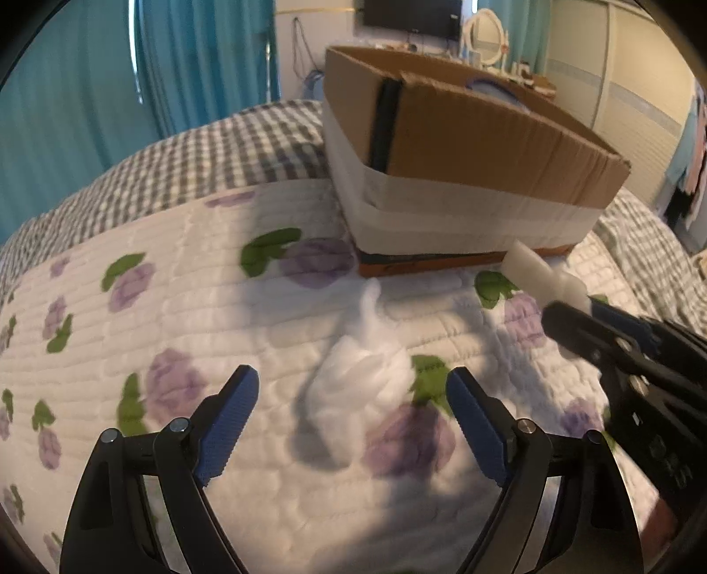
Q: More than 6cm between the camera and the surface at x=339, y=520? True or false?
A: True
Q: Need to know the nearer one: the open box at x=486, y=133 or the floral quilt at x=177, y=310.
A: The open box is nearer the lens.
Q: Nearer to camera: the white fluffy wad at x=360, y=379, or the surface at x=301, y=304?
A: The white fluffy wad at x=360, y=379 is nearer.
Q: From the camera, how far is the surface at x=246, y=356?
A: It's 12.7cm away.
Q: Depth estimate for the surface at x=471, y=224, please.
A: The surface at x=471, y=224 sits about 12.8cm away.
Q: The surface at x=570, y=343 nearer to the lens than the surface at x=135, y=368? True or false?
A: True
